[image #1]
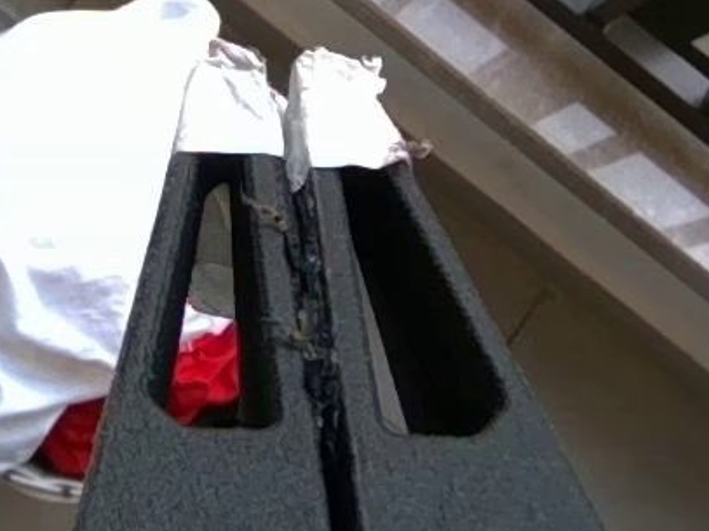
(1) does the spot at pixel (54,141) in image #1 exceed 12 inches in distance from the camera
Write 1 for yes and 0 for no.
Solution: 1
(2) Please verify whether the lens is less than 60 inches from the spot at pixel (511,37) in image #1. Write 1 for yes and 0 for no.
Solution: 1
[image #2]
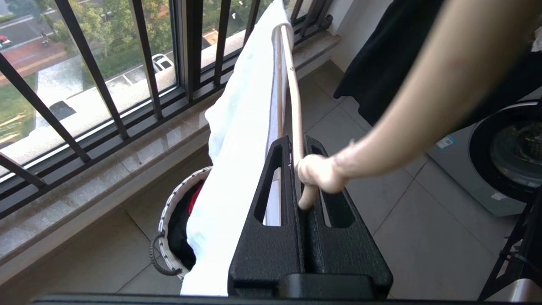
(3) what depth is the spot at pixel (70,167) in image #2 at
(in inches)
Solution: 25.8 inches
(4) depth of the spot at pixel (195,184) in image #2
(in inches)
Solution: 31.1 inches
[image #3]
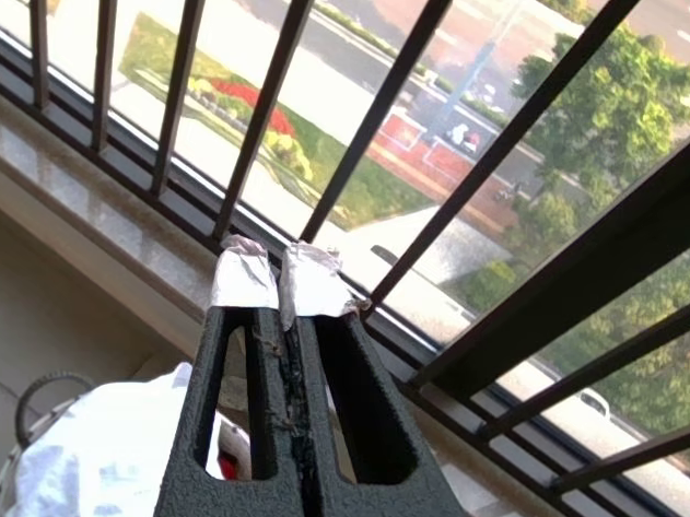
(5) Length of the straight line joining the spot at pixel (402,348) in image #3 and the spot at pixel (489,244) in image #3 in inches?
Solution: 8.1 inches
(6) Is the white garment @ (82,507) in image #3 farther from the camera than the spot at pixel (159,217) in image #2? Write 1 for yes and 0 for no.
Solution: 0
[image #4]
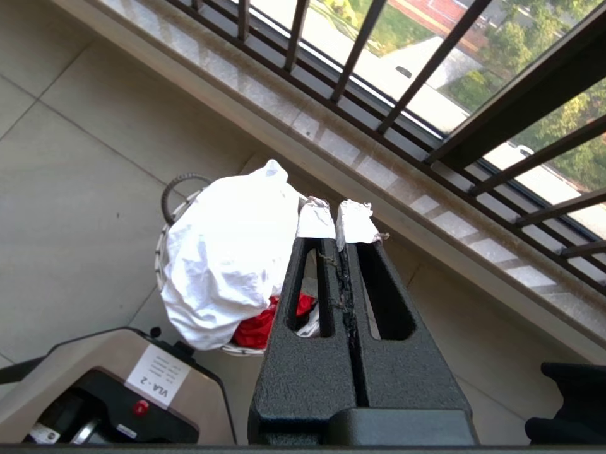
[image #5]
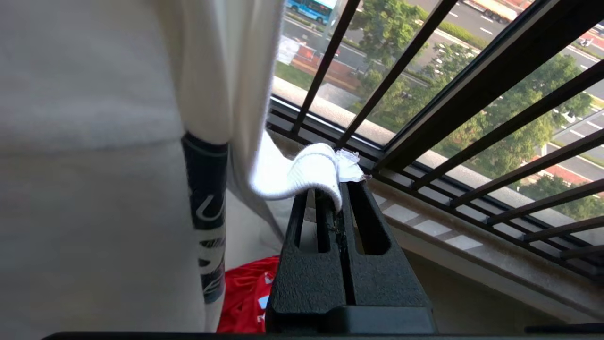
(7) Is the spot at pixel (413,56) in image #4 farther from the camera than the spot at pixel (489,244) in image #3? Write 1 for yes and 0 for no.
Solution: 0
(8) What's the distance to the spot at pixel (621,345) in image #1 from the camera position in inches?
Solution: 44.7 inches
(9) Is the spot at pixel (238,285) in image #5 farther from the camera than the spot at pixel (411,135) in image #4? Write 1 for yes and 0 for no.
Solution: 0
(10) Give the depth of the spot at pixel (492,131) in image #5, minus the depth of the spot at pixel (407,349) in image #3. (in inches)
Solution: -14.6 inches
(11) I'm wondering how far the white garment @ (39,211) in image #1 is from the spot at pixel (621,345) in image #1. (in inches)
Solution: 25.0 inches
